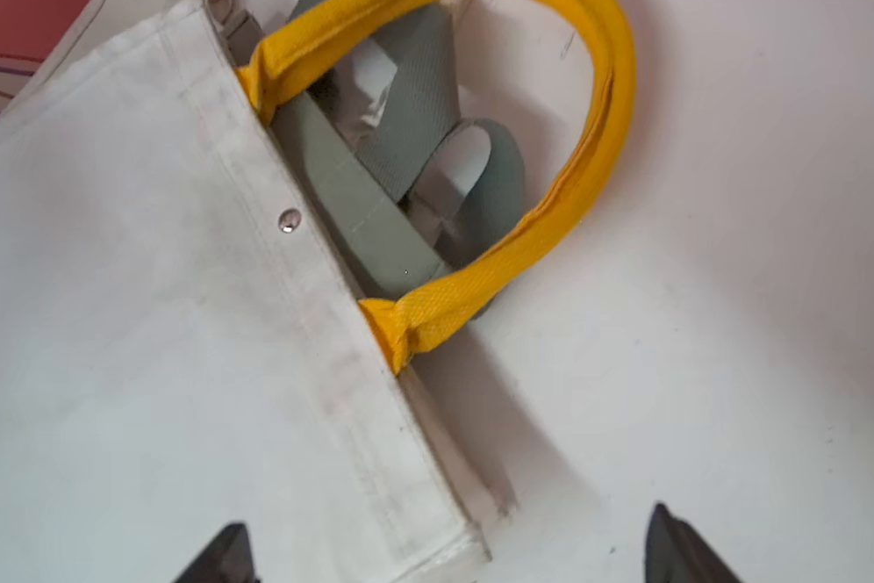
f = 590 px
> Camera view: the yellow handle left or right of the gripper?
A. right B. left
B
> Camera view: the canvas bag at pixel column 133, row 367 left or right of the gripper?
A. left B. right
A
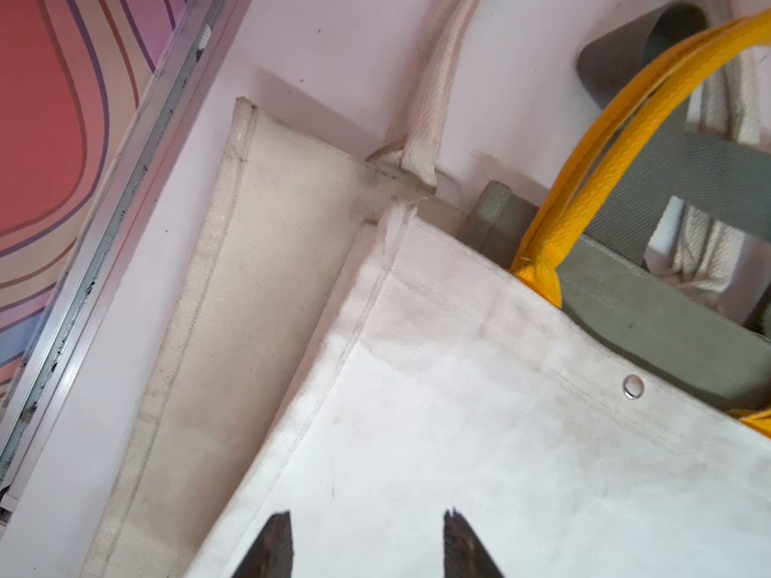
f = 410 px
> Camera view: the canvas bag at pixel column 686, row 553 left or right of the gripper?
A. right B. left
A
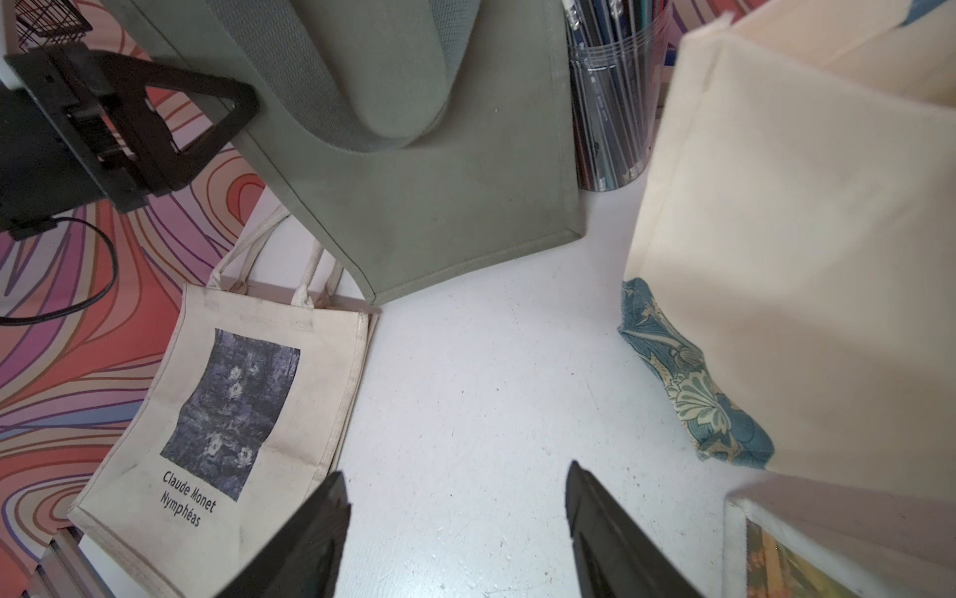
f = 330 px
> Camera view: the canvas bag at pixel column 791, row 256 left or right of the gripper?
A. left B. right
B
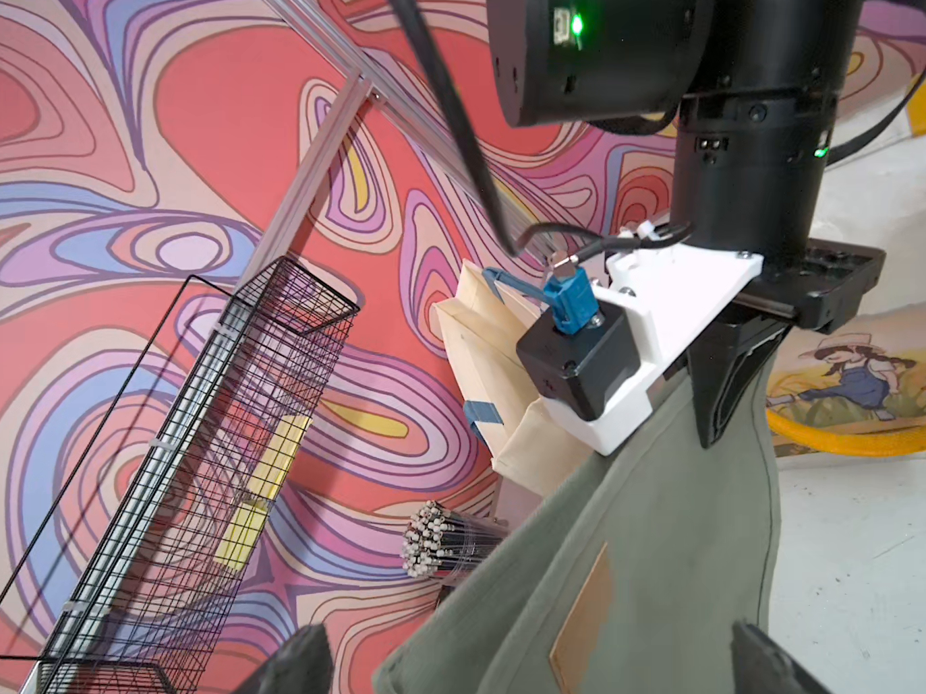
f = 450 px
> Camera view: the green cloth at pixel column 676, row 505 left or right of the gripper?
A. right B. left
A
